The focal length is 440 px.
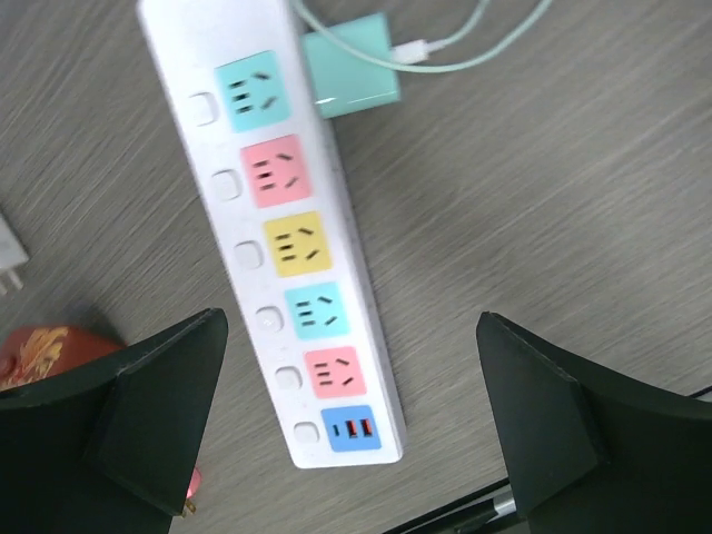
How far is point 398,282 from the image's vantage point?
0.276m

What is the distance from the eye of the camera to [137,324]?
0.324 m

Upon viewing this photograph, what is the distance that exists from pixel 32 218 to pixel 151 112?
129 millimetres

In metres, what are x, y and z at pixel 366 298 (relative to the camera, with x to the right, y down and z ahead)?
(0.005, 0.019, 0.259)

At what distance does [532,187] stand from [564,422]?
18.4 cm

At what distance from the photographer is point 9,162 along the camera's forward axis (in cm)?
29.9

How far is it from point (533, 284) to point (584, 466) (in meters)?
0.195

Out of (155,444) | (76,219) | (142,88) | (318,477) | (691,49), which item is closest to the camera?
(155,444)

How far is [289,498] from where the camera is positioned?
0.352 metres

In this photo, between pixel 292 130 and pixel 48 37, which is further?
pixel 48 37

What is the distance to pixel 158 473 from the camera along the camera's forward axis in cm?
10.0

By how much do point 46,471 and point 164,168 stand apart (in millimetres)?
248

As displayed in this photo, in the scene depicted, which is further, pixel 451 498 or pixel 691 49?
pixel 451 498

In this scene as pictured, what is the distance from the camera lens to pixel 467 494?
1.049 ft

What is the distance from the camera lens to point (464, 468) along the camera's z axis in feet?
1.026

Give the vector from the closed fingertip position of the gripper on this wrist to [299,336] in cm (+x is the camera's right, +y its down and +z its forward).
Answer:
(-3.3, 2.5, 11.7)

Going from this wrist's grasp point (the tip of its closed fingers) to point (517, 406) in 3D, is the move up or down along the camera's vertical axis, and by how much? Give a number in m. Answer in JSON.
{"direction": "down", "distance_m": 0.018}

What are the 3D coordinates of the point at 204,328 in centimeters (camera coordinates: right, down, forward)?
(-4.5, 1.8, 12.8)

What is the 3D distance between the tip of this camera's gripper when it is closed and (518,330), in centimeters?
5.6

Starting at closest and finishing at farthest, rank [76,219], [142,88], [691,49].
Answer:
[691,49]
[142,88]
[76,219]

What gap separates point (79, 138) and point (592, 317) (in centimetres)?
34.5

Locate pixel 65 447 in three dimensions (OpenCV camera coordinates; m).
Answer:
(-0.046, 0.029, 0.068)

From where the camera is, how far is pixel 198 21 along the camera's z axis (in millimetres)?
218

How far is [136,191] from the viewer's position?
289 millimetres

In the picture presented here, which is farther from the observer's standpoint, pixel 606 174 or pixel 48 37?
pixel 48 37

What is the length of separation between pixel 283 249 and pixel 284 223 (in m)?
0.016

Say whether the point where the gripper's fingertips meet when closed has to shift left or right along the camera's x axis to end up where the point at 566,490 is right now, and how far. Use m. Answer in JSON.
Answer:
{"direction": "right", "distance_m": 0.044}
